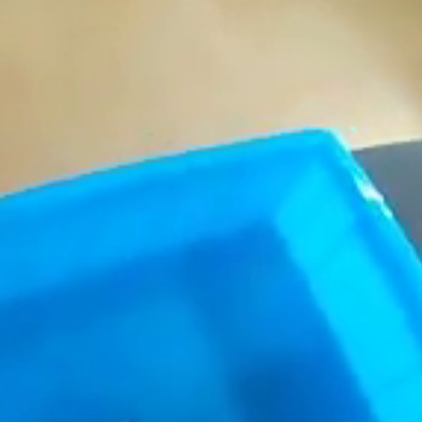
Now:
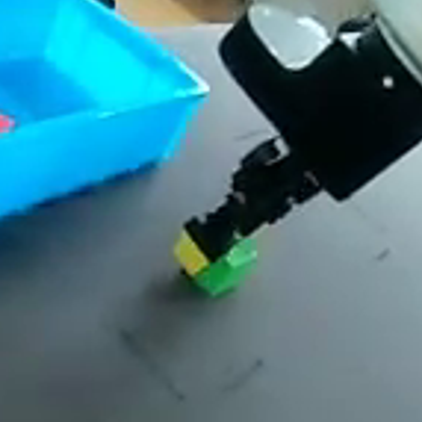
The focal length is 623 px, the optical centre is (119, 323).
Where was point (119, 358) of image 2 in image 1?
out of view
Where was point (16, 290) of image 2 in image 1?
out of view
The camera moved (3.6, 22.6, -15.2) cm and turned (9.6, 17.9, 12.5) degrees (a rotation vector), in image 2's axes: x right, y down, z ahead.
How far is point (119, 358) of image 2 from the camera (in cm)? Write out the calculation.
Match in image 1: out of view, so can't triangulate
Estimated depth: about 33.4 cm
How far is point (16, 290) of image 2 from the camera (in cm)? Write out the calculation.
Match in image 1: out of view, so can't triangulate
Estimated depth: about 34.0 cm
